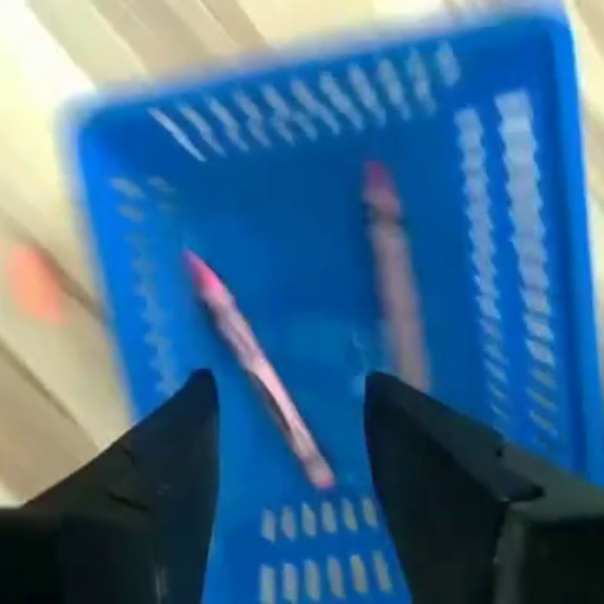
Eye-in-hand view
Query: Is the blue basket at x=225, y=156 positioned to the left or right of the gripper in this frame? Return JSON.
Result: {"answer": "left"}
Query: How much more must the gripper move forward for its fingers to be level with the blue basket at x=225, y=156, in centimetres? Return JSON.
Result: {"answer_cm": 7.6}
